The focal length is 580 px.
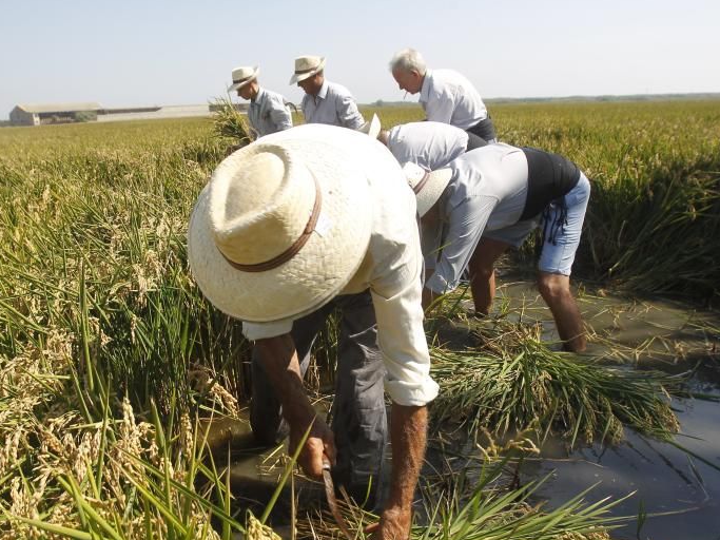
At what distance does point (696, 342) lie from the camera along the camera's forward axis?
371 cm

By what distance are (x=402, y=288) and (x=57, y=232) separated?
7.57 feet

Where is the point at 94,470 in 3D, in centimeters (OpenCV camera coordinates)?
(-62, 47, 127)

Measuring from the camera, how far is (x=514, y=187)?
117 inches

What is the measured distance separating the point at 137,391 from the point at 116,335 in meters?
0.22

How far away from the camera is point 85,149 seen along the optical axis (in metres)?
10.3

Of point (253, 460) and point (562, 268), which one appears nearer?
point (253, 460)

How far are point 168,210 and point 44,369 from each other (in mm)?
1609

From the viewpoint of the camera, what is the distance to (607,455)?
2.58 m

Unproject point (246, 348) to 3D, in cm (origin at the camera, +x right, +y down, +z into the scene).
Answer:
(-59, 41, 292)

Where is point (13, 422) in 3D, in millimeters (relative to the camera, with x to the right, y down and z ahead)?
(-905, 397, 1407)

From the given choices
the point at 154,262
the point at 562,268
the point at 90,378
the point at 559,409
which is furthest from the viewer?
the point at 562,268

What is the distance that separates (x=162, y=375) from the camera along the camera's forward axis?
7.04 ft

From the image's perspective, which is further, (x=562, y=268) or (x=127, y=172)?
(x=127, y=172)

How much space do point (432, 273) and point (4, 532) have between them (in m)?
1.97

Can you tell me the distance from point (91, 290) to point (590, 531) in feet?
6.08

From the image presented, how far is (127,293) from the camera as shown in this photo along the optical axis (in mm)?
2149

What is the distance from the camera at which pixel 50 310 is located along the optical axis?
1939mm

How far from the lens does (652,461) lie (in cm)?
255

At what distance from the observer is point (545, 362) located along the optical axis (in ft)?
9.32

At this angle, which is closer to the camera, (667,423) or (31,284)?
(31,284)

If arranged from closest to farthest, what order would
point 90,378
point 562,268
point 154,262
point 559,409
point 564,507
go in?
point 90,378 → point 564,507 → point 154,262 → point 559,409 → point 562,268

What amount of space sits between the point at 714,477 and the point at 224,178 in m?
2.35
